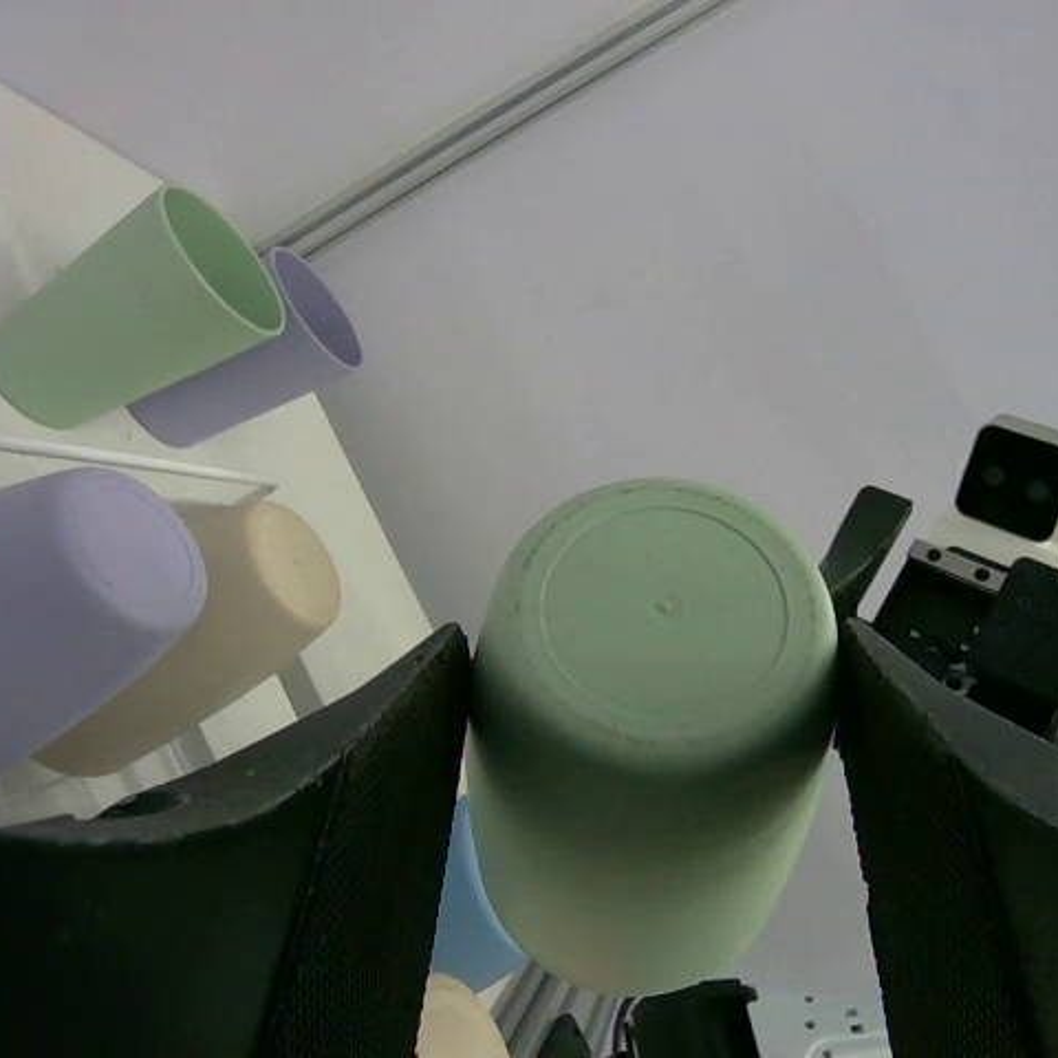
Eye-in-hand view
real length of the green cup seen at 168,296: 5.7 inches
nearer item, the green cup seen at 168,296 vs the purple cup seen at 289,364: the green cup
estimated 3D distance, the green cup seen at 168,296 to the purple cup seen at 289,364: 4.2 inches
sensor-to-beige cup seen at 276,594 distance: 11.6 inches
